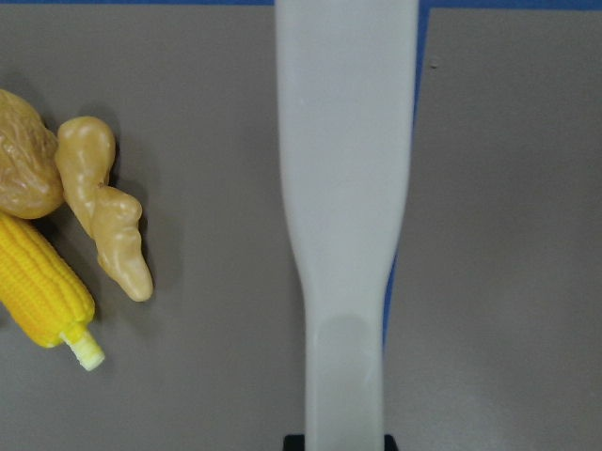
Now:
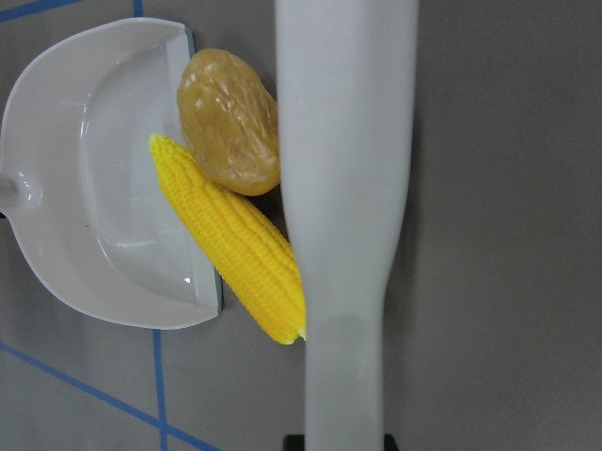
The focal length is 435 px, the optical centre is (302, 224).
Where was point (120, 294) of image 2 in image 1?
out of view
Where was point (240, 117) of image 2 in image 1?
[10, 151]
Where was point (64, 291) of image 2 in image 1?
out of view
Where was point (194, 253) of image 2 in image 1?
out of view
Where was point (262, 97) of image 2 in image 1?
[37, 133]
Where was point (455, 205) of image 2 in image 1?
[190, 234]
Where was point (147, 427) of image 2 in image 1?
out of view
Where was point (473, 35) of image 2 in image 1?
[201, 110]
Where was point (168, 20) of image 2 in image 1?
out of view
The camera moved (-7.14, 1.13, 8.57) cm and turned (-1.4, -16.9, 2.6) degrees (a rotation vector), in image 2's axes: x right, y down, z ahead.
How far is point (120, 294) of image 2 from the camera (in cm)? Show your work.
In image 1: out of view, so can't triangulate
Depth ≈ 37.6 cm
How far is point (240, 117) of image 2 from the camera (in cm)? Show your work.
In image 1: (10, 151)
Lens distortion: small
Corrected for the turn = (10, 151) rotated by (1.4, 16.9, -2.6) degrees = (166, 159)
Disparity in x = 166 - 240 = -74 px
Pixels from centre = 166 - 302 = -136 px
Depth = (focal length × move right - pixels from centre × move ahead) / disparity = (435 × (-7.14) - (-136) × 8.57) / (-74) = (-3105.9 - (-1165.52)) / (-74) = -1940.38 / (-74) = 26.2 cm
